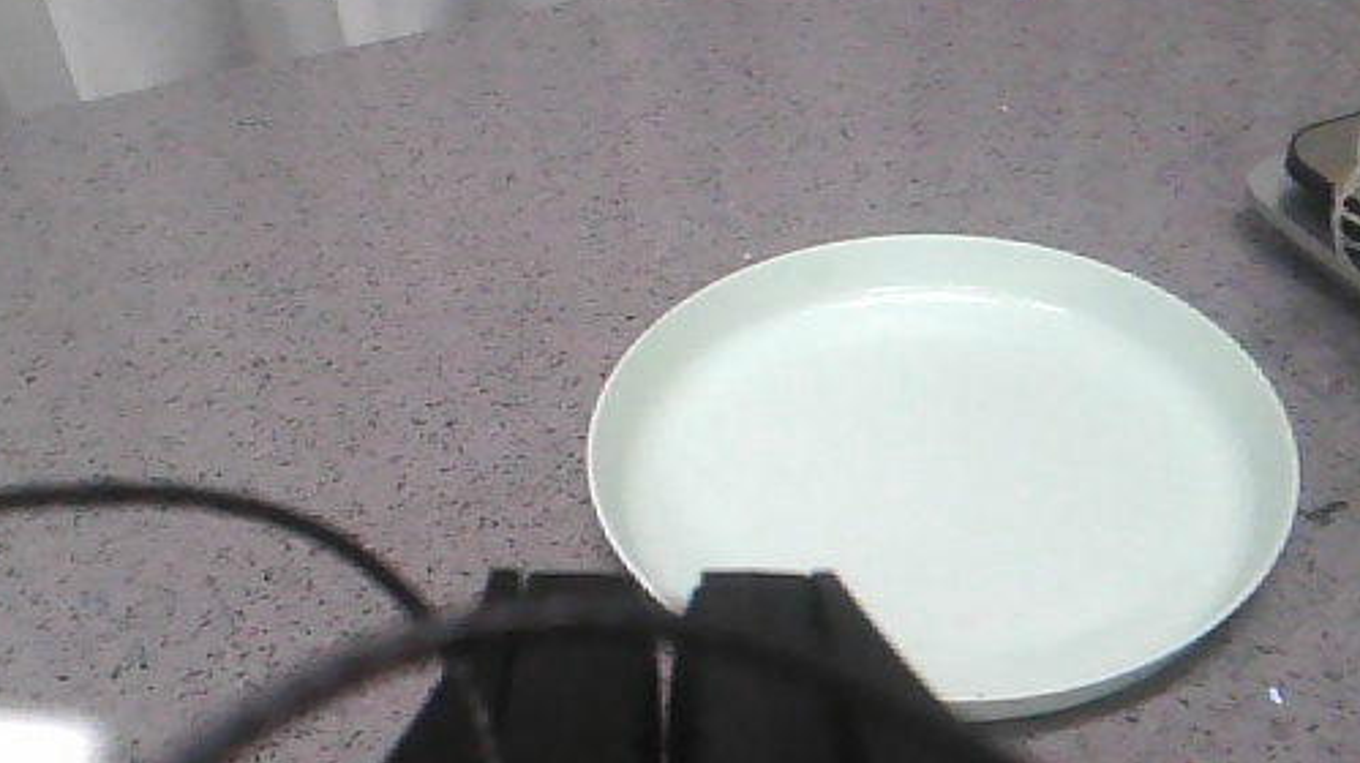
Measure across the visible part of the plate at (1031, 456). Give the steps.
Actual size: about 17.9 cm
Edge pixels: (637, 344), (1264, 574)
Size in the image = sqrt((1264 - 637)^2 + (574 - 344)^2) = 668 px
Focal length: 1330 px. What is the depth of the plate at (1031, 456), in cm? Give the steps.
Distance from the camera = focal length * actual size / size in the image = 1330 * 17.9 / 668 = 35.6 cm
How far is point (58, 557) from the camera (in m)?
0.383
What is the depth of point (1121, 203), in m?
0.466
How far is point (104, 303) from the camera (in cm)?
48.6
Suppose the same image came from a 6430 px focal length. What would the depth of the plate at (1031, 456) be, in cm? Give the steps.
Distance from the camera = focal length * actual size / size in the image = 6430 * 17.9 / 668 = 172.3 cm
